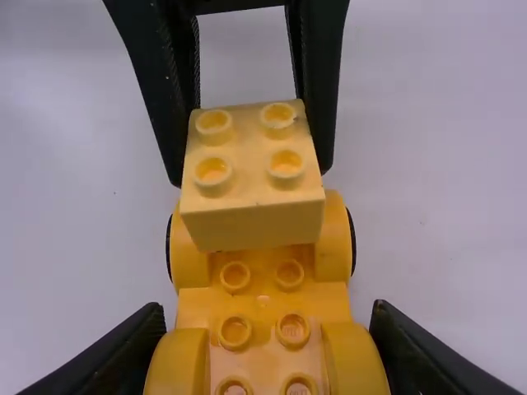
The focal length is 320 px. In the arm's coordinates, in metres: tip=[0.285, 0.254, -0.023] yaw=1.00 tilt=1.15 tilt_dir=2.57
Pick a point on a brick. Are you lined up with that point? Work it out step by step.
Brick: at (251, 185)
Spot straight below the gripper: (266, 319)
Error right in the picture ≈ -0.003 m
Error up in the picture ≈ 0.016 m
Picture right, in the arm's axes = (cos(yaw), sin(yaw)) = (cos(1.00), sin(1.00)) = (0.540, 0.841)
Picture up, in the arm's axes = (-sin(yaw), cos(yaw)) = (-0.841, 0.540)
Move = error right * picture right + error up * picture up = -0.003 * (0.540, 0.841) + 0.016 * (-0.841, 0.540) = (-0.015, 0.006) m
Target = tip + move = (0.285, 0.254) + (-0.015, 0.006) = (0.270, 0.260) m
Distance to move = sqrt((-0.015)^2 + 0.006^2) = 0.016 m
Lined up (within 0.02 m)? 0.016 < 0.02, so yes
